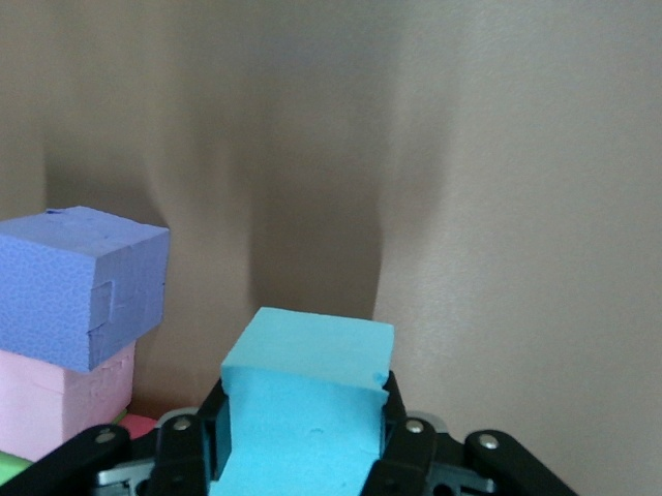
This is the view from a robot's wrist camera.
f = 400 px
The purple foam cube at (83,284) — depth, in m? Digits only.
0.172
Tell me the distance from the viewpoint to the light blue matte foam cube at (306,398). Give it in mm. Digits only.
132
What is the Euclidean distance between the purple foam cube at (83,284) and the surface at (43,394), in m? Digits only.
0.068
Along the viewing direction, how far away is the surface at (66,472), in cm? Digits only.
9.3
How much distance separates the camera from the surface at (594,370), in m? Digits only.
0.217
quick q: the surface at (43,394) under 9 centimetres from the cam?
No
